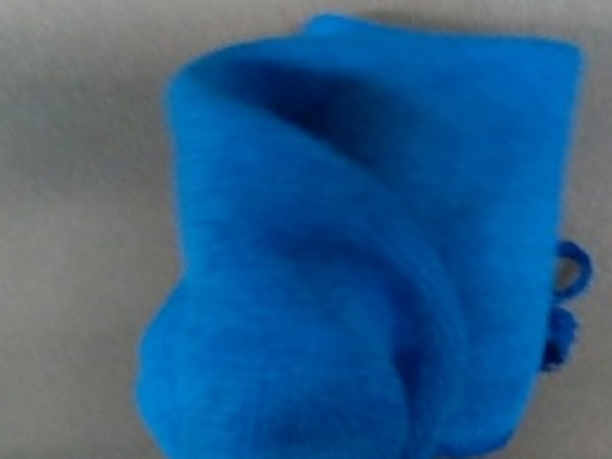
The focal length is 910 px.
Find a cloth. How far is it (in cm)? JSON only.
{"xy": [347, 335], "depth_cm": 11.4}
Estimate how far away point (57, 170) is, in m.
0.15
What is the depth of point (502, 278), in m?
0.14
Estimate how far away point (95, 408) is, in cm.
15.6
